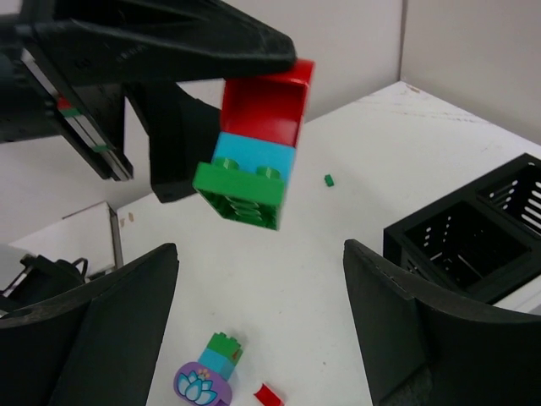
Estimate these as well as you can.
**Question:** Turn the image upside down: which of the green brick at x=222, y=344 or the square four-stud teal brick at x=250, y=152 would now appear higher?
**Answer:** the green brick

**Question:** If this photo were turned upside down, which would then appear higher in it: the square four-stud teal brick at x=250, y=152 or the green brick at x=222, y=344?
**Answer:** the green brick

